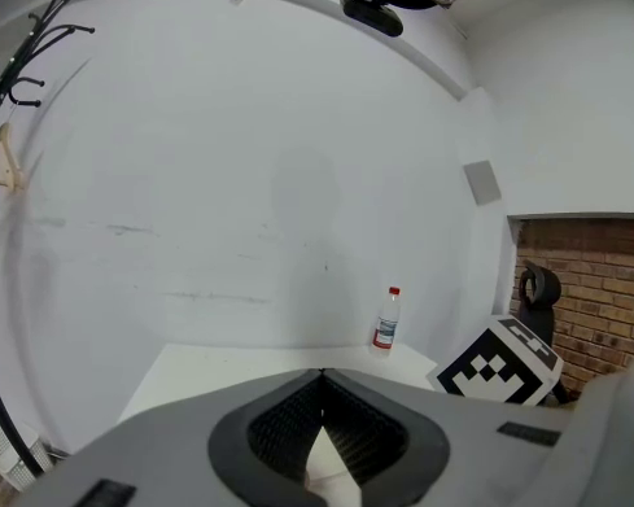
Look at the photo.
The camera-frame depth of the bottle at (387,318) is 572 mm.
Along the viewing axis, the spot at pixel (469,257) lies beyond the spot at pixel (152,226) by 464 mm.
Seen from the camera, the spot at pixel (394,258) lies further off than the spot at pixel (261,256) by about 163 mm.
